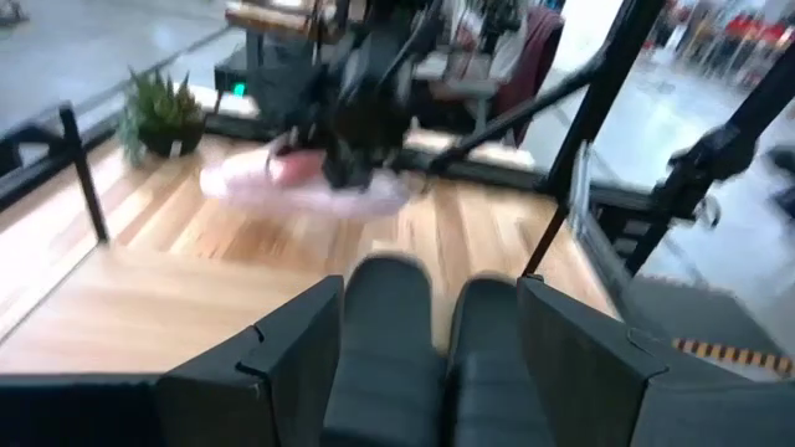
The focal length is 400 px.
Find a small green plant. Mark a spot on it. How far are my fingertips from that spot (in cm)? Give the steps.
Where the fingertips would meet: at (437, 297), depth ≈ 11.0 cm
Small green plant: at (162, 111), depth ≈ 54.4 cm
Ahead = object depth - fingertip depth = 54.4 - 11.0 = 43.4 cm
Right of the fingertips ≈ -33.4 cm
Down from the fingertips ≈ -17.7 cm
Distance = √(ahead² + right² + down²) = √(43.4² + (-33.4)² + (-17.7)²) = 57.6 cm
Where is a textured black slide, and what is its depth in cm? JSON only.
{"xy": [381, 414], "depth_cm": 23.8}
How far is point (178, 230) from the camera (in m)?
0.48
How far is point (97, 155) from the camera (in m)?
0.57
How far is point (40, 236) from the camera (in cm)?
42.6
